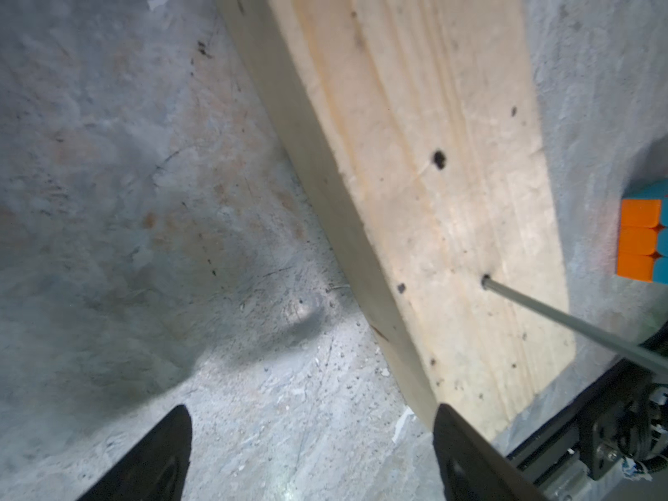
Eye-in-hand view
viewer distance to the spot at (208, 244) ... 10 centimetres.
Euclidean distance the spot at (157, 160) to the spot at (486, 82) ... 11 centimetres.
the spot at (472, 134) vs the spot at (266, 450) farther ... The spot at (266, 450).
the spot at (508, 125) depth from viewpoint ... 10 centimetres.
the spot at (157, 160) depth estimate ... 9 centimetres.
